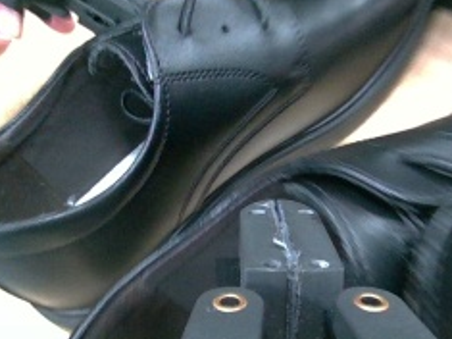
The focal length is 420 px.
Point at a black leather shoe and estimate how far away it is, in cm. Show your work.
Location: (224, 87)
Endpoints: (135, 24), (235, 175)
Size in pixels = √((235 − 135)² + (175 − 24)²) = 181 px
True size ≈ 7.1 cm
Depth = focal length × true size ÷ size in pixels = 420 × 7.1 ÷ 181 = 16.5 cm
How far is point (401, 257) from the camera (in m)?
0.094
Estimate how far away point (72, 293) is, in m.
0.170
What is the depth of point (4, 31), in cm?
19.7
